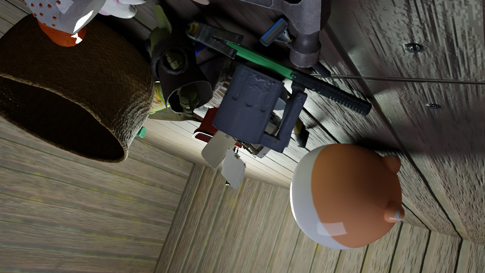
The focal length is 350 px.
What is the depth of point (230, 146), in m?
0.72
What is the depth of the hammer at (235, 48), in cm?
52.7
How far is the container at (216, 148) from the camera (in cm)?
89.0
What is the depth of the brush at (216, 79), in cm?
68.9
